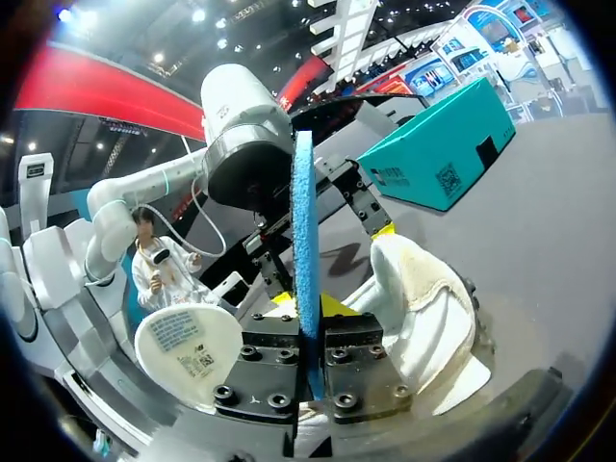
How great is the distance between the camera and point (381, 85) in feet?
17.708

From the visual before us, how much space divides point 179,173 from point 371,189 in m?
0.720

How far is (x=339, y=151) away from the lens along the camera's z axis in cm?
244.5

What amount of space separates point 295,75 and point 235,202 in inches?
268.30

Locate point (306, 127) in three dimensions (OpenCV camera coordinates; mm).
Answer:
(-78, -1234, 2472)

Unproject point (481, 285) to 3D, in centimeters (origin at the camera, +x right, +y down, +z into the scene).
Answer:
(15.6, 5.9, 13.3)

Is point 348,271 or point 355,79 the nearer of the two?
point 348,271

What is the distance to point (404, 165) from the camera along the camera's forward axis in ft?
1.038

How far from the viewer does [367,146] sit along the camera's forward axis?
2415mm

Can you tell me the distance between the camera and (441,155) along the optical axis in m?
0.260

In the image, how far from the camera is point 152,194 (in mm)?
450

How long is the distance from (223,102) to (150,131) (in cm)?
613.9

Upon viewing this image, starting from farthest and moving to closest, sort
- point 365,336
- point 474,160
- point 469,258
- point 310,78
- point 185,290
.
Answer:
point 310,78 → point 185,290 → point 474,160 → point 469,258 → point 365,336

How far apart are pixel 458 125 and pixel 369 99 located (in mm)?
2564

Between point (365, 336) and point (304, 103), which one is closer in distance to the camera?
point (365, 336)

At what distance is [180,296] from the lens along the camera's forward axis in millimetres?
1140

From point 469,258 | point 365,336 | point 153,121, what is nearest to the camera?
point 365,336

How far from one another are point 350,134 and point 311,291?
2623mm

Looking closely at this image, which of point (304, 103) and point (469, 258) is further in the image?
point (304, 103)

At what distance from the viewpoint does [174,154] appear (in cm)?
495.3

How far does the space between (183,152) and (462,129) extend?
6775 millimetres

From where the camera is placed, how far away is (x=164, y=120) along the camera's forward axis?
13.010 ft

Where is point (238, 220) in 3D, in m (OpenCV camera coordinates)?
(-1.006, -0.016, 2.645)
